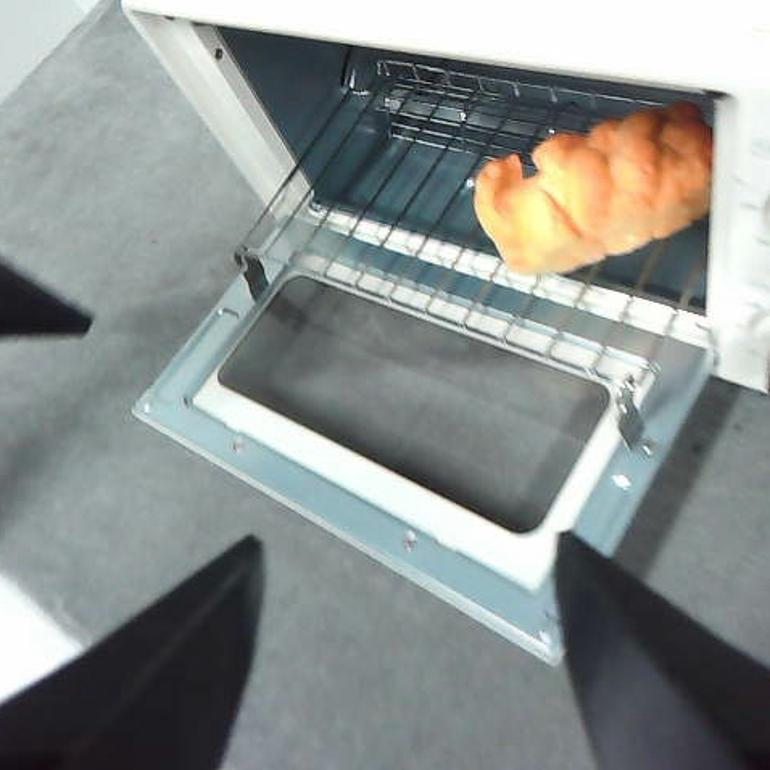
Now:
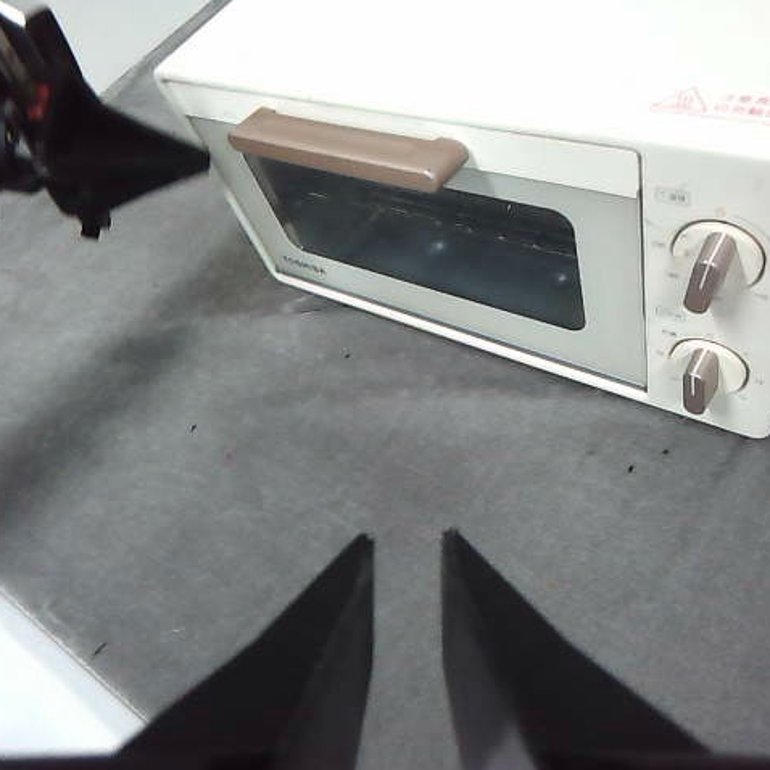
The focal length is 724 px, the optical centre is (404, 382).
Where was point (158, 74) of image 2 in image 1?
[126, 7]
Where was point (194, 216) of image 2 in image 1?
[189, 159]
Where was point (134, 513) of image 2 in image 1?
[147, 502]
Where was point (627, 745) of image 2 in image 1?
on the gripper
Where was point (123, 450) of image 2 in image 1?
[130, 431]
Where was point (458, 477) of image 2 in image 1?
[497, 460]
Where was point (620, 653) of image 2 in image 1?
hidden
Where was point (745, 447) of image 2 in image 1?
out of view
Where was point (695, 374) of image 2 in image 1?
out of view
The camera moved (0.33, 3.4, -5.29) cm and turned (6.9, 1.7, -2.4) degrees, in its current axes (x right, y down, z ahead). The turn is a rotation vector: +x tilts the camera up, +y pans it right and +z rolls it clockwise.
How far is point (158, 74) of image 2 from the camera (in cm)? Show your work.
Same point in image 1: (126, 7)
Lens distortion: small
With the camera's turn undone = (126, 7) rotated by (-6.9, -1.7, 2.4) degrees = (130, 97)
Disparity in x = 130 - 158 = -28 px
Pixels from centre = 130 - 404 = -274 px
Depth = (focal length * move right - pixels from centre * move ahead) / disparity = (724 * 0.33 - (-274) * (-5.29)) / (-28) = (238.92 - 1449.46) / (-28) = -1210.54 / (-28) = 43.2 cm
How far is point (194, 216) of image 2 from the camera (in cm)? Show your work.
Same point in image 1: (189, 159)
Lens distortion: small
With the camera's turn undone = (189, 159) rotated by (-6.9, -1.7, 2.4) degrees = (180, 241)
Disparity in y = 241 - 216 = 25 px
Pixels from centre = 241 - 382 = -141 px
Depth = (focal length * move down - pixels from centre * move ahead) / disparity = (724 * 3.4 - (-141) * (-5.29)) / 25 = (2461.6 - 745.89) / 25 = 1715.71 / 25 = 68.6 cm
